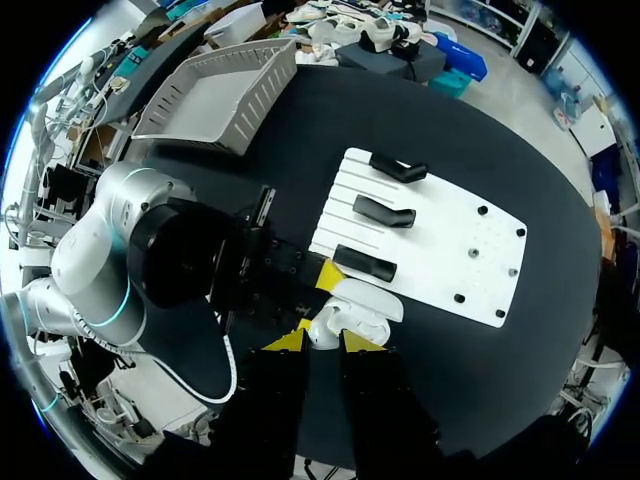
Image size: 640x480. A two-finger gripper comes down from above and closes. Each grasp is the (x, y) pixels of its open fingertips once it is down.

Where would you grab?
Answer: [[376, 233], [387, 199]]

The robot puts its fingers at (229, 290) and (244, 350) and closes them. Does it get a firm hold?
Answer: Yes

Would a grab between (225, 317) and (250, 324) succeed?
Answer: Yes

